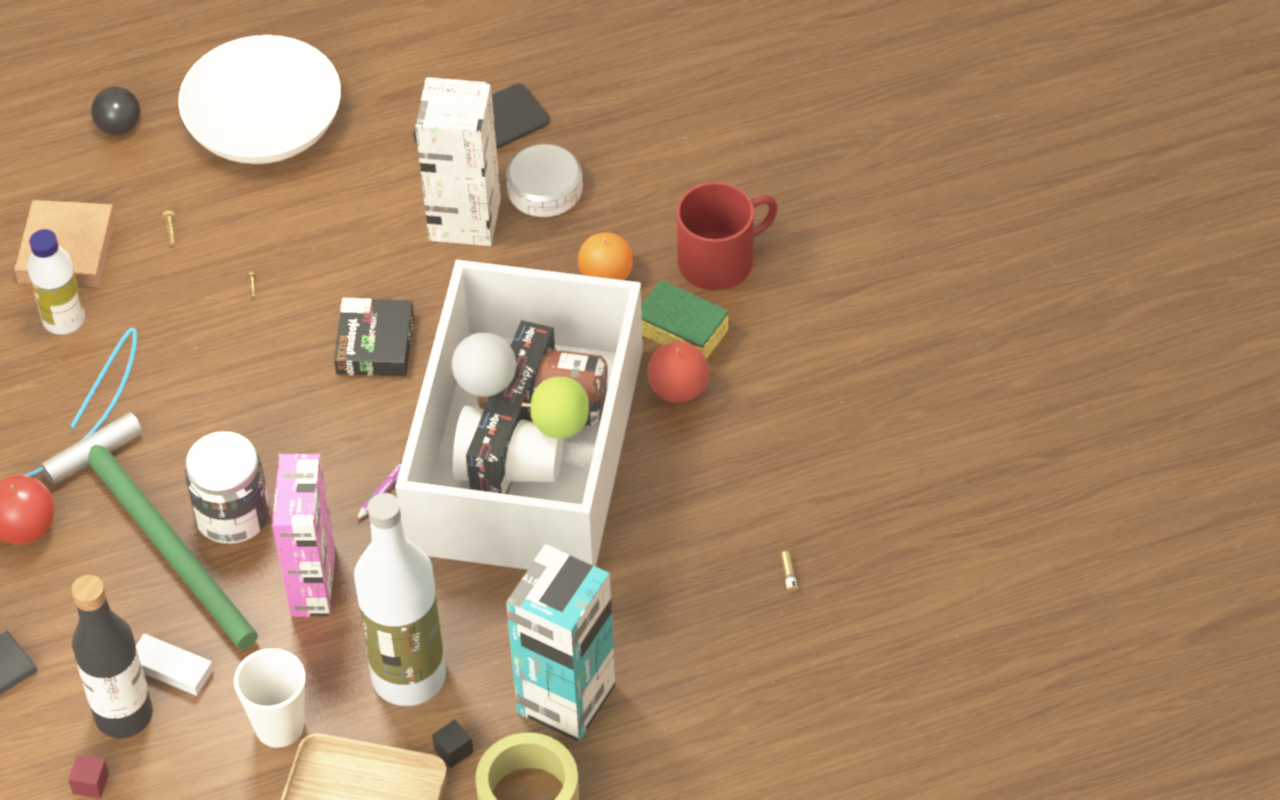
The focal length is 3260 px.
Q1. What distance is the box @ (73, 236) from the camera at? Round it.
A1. 3.6 m

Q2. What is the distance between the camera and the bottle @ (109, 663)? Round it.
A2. 3.2 m

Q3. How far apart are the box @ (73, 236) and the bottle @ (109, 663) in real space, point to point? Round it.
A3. 0.7 m

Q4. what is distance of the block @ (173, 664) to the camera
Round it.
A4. 3.3 m

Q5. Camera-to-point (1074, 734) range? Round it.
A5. 3.3 m

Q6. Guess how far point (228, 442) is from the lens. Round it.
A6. 3.4 m

